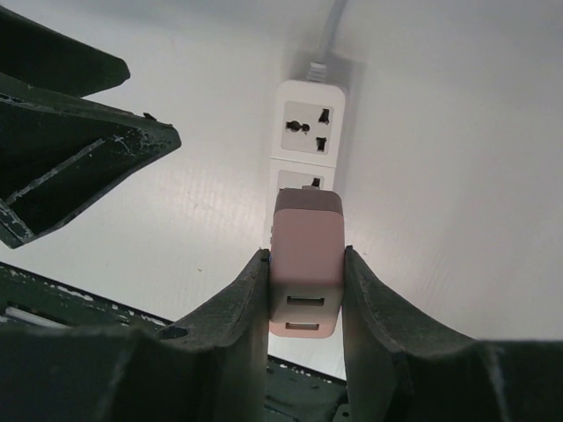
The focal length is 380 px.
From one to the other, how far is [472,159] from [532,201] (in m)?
0.06

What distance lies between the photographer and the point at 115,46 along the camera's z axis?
305 millimetres

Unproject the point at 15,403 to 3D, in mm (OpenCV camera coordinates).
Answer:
(-21, 16, 32)

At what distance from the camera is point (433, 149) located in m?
0.28

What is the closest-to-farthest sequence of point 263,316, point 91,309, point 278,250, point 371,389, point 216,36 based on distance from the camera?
point 371,389
point 263,316
point 278,250
point 216,36
point 91,309

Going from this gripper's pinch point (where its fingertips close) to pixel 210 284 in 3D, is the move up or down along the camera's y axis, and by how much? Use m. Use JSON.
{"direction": "down", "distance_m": 0.053}

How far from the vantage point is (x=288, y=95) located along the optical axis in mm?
259

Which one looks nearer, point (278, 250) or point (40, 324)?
point (278, 250)

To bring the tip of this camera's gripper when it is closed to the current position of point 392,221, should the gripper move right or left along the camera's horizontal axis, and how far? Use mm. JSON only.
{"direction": "right", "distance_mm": 81}

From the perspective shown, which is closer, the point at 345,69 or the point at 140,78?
the point at 345,69

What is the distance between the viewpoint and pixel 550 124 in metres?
0.25

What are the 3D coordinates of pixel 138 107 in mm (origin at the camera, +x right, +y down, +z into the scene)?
(-116, -85, 319)

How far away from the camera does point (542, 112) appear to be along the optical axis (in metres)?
0.25

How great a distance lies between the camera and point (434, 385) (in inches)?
1.72

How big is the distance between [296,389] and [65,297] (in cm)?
25.5

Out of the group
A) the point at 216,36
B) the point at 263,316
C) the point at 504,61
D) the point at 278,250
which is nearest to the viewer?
the point at 263,316

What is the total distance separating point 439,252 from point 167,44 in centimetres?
27.2

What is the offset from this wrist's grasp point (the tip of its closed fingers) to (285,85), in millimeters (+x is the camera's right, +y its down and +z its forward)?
(-8, -102, 108)

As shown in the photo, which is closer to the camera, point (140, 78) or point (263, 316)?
point (263, 316)

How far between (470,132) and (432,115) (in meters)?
0.03

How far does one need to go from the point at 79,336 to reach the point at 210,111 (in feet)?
0.94

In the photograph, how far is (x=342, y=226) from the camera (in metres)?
0.14

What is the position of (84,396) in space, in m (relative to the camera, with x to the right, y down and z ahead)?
(-0.016, 0.015, 0.032)

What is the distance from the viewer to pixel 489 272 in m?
0.30

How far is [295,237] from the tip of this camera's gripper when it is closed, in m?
0.02

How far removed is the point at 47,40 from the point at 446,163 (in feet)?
0.87

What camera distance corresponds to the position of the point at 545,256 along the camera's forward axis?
287mm
